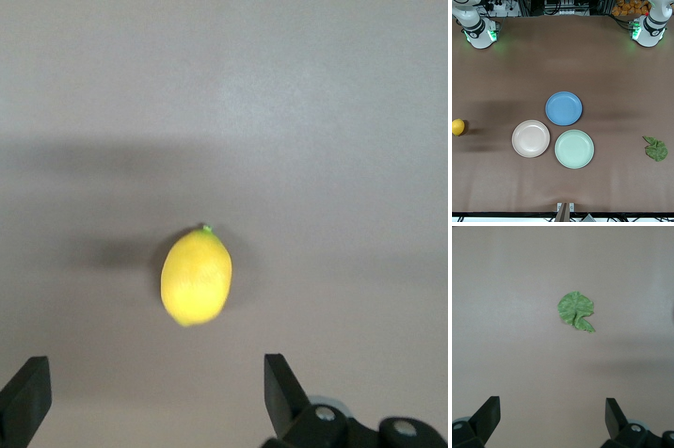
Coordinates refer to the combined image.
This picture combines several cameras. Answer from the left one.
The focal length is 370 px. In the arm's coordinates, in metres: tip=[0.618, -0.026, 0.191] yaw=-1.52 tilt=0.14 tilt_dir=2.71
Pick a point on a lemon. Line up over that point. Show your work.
Lemon: pixel (197, 277)
Where the gripper would land: (176, 266)
Offset right in the picture ≈ 0.017 m
Offset up in the picture ≈ -0.007 m
Picture right, in the arm's axes = (cos(yaw), sin(yaw)) = (cos(-1.52), sin(-1.52)) = (0.051, -0.999)
Picture up, in the arm's axes = (-sin(yaw), cos(yaw)) = (0.999, 0.051)
Move = offset right × picture right + offset up × picture up = 0.017 × (0.051, -0.999) + (-0.007) × (0.999, 0.051) = (-0.006, -0.017) m
Target = tip + move = (0.618, -0.026) + (-0.006, -0.017) = (0.612, -0.043) m
Length of the move = √((-0.006)² + (-0.017)²) = 0.018 m
Already lined up (within 0.02 m)? 0.018 < 0.02, so yes
